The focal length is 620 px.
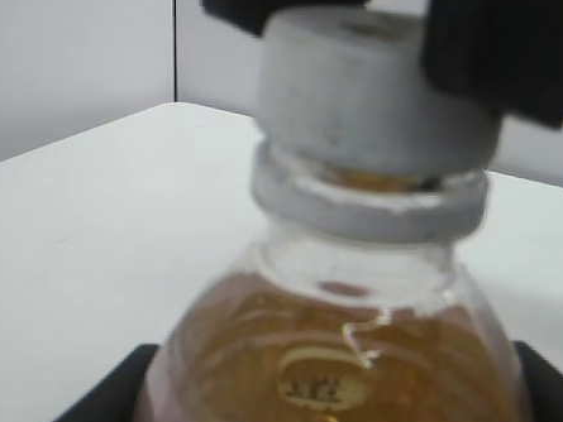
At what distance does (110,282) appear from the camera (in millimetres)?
396

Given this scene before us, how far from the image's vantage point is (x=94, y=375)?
0.319 m

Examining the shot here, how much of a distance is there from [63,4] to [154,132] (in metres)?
0.147

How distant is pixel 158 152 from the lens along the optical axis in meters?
0.605

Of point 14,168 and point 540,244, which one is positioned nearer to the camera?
point 540,244

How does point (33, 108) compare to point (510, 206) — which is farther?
point (33, 108)

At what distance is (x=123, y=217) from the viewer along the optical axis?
1.566ft

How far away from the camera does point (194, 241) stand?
449mm

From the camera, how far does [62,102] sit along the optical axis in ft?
2.148

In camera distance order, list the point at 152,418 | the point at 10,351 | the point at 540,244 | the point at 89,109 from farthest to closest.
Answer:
the point at 89,109 > the point at 540,244 > the point at 10,351 > the point at 152,418

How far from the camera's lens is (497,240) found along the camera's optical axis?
464mm

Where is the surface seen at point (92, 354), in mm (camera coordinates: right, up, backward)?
(-98, -75, -334)

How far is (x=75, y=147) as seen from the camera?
0.602m

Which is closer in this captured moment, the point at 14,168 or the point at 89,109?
the point at 14,168

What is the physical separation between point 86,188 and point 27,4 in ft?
0.650

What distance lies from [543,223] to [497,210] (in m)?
0.037

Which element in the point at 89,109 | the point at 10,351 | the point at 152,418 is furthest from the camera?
the point at 89,109

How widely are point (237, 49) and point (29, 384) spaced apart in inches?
18.84

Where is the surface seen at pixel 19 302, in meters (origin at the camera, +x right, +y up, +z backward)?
(-0.151, -0.053, -0.372)

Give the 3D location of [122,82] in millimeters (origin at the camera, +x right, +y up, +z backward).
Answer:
(-177, 144, -709)

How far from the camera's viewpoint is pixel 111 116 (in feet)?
2.339

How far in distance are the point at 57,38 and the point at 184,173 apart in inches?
7.88

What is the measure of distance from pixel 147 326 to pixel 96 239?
112 mm
